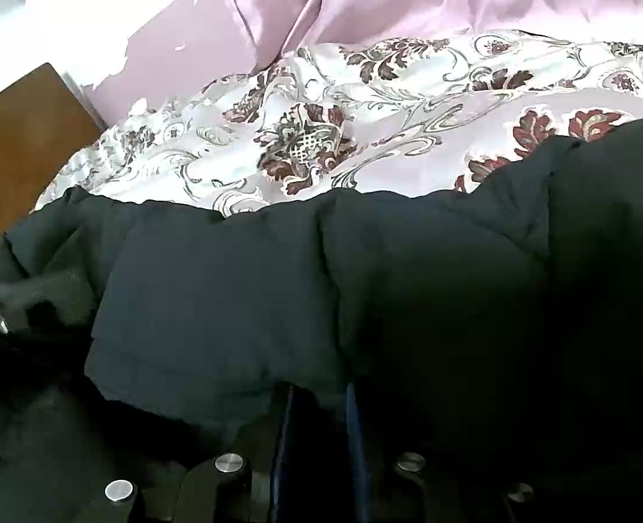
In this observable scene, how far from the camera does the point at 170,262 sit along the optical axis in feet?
0.398

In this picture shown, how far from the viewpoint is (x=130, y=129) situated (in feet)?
2.858

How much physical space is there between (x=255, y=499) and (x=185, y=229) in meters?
0.100

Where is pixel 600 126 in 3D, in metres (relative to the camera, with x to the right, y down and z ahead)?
(0.123, -0.065, 0.119)

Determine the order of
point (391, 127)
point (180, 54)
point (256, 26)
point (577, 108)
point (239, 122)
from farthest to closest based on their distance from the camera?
point (180, 54), point (256, 26), point (239, 122), point (391, 127), point (577, 108)

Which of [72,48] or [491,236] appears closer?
[491,236]

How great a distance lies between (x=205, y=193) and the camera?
308 mm

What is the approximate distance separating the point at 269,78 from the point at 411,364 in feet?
1.821

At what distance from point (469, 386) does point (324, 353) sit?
0.040 m

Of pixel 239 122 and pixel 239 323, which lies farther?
pixel 239 122

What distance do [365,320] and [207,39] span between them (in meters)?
1.073

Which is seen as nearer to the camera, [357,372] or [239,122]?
[357,372]

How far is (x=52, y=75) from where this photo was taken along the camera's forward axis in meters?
0.983

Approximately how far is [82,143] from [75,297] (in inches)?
53.71

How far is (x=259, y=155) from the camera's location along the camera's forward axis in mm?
325

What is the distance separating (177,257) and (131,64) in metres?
1.276

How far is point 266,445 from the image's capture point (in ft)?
0.234

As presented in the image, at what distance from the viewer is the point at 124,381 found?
0.355 ft

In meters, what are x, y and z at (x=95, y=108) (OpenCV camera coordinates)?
(-0.904, -0.654, 1.188)

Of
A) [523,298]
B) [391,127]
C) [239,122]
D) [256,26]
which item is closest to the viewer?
[523,298]

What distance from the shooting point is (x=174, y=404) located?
10.4 centimetres

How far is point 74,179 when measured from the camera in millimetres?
933

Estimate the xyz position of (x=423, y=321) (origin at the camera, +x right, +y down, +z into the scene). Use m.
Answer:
(0.027, 0.015, 0.093)
